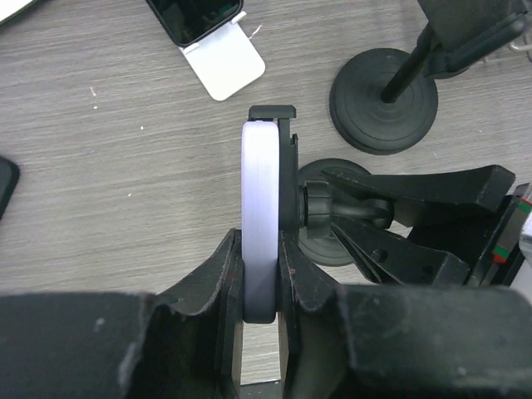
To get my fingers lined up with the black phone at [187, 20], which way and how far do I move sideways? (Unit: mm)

63 millimetres left

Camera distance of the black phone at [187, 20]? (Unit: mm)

about 279 millimetres

